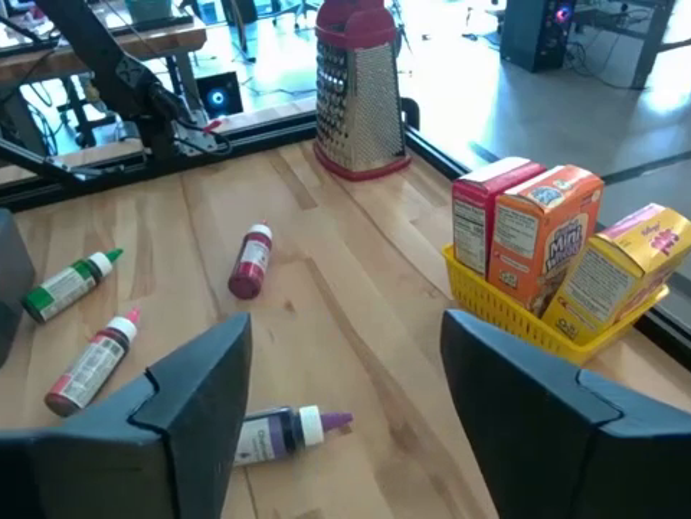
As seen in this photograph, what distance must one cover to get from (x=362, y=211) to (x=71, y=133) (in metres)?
2.620

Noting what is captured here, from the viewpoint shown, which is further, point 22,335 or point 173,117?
point 173,117

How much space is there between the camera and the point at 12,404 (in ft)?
1.311

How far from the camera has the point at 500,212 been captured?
37.3 centimetres

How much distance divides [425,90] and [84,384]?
3162 mm

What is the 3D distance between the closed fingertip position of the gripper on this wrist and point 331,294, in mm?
382

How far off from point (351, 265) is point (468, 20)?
419.8 centimetres

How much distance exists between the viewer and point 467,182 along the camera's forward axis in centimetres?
40.6

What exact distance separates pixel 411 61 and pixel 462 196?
3.596 metres

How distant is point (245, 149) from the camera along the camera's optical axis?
0.755 m

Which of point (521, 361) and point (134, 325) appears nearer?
point (521, 361)

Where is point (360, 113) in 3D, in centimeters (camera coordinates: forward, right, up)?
(62.2, 1.9, 19.4)

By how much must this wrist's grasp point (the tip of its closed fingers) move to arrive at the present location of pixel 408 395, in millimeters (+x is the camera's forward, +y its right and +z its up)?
(282, 48, -94)

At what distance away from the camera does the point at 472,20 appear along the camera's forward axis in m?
4.034

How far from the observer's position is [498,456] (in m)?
0.085

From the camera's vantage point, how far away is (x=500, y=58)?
3.565 meters

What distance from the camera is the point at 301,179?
68.2 cm

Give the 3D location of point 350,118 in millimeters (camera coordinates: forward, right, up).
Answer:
(629, 6, 188)

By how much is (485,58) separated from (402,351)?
3697mm

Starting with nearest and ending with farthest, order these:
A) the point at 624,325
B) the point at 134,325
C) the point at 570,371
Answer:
1. the point at 570,371
2. the point at 624,325
3. the point at 134,325

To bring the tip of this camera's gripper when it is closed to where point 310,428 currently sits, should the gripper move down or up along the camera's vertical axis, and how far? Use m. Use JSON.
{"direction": "down", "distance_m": 0.106}

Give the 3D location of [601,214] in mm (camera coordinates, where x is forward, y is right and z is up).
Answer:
(1980, 1039, 186)

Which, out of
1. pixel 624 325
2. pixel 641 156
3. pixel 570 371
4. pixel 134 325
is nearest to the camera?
pixel 570 371

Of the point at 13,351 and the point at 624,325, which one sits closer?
the point at 624,325

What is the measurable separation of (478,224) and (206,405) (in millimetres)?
361

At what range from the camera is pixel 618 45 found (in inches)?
117.89

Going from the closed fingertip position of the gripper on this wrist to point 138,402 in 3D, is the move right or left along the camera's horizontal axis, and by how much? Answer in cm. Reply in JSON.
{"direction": "left", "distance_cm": 3.1}
